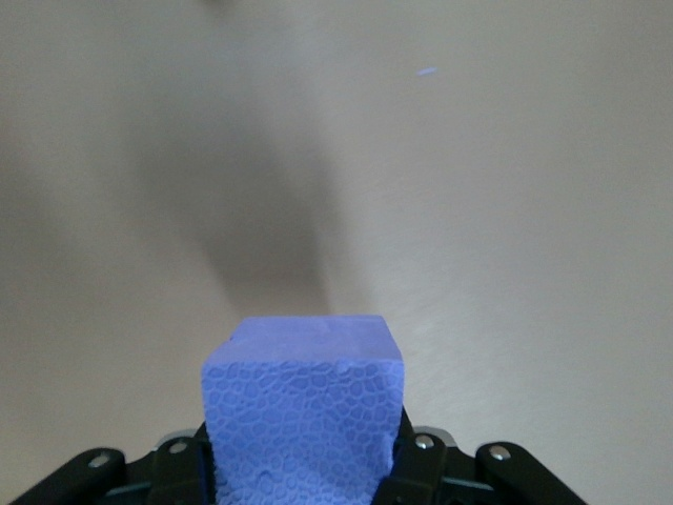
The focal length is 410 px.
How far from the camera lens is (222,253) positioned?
27.6 centimetres

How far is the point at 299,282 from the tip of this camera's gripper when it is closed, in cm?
12.2

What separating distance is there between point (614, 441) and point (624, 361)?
0.187 ft

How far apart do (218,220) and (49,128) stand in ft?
0.421

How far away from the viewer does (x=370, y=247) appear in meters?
0.276

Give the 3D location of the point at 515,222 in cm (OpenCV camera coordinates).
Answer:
(12.0, -2.2, 27.5)

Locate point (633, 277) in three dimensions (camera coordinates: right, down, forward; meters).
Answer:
(0.203, 0.016, 0.277)

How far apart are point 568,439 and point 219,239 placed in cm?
28.0

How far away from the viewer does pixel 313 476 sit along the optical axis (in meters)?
0.119

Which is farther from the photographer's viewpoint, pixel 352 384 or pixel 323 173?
pixel 323 173

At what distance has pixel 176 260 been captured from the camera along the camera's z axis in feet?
0.906

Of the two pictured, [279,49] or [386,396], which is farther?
[279,49]

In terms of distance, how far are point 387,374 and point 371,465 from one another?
28 millimetres

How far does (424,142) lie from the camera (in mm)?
273

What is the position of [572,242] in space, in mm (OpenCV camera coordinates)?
(160, -8, 276)

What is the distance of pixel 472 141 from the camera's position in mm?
273

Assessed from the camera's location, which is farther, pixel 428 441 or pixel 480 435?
pixel 480 435

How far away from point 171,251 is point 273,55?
14.9cm

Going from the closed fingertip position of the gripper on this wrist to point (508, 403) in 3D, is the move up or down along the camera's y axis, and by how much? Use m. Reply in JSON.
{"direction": "down", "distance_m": 0.044}

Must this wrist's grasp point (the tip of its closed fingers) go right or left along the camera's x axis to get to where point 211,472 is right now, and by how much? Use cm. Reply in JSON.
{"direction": "left", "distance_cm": 2.7}

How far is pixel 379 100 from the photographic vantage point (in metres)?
0.271

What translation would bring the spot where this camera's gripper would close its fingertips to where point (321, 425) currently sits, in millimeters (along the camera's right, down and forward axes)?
(6, -10, -46)

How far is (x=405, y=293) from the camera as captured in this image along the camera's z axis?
10.94 inches

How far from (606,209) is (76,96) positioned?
366mm

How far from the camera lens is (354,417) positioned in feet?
0.385
